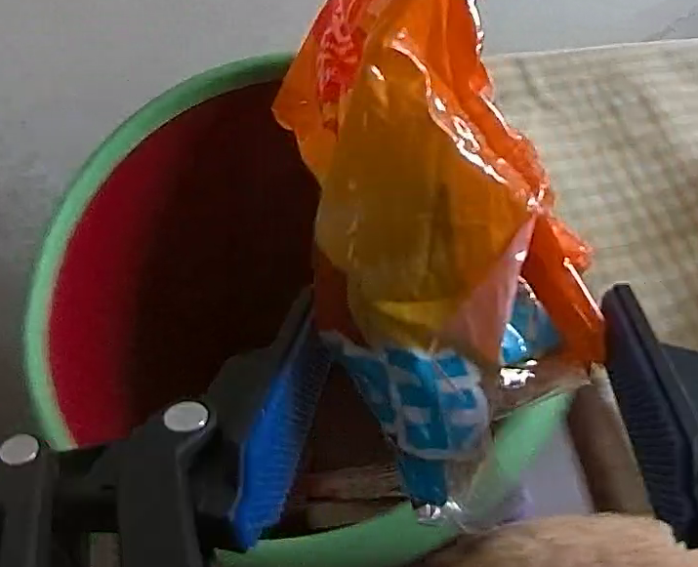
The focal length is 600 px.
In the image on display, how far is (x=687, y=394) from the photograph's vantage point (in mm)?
78

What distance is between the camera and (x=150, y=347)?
0.35 metres

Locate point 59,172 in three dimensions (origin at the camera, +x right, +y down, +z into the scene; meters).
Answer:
(-0.205, -0.065, 0.382)

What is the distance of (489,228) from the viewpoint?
0.09m

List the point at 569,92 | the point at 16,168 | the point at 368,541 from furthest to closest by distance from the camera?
1. the point at 16,168
2. the point at 569,92
3. the point at 368,541

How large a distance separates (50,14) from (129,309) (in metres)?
0.17

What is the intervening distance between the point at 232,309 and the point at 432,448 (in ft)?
1.05

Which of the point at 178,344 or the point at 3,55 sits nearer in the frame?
the point at 3,55

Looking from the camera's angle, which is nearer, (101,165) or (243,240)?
(101,165)

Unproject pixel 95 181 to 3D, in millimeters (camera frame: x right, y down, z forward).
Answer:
(-128, -44, 280)

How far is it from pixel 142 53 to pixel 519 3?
1.285ft

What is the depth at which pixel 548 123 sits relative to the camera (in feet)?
0.98

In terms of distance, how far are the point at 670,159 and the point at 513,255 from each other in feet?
0.80

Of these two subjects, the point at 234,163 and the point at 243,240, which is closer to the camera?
the point at 234,163

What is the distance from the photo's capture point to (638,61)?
0.32 metres

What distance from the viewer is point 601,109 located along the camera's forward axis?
0.30m

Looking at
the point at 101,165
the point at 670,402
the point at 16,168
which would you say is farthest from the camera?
the point at 16,168

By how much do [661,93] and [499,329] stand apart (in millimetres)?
281

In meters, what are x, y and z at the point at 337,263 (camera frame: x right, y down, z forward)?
(-0.002, -0.003, 0.098)

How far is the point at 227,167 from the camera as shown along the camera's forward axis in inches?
12.94

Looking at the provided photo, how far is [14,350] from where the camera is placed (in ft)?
1.57

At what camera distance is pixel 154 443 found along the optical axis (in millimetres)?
80

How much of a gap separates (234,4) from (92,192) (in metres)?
0.17
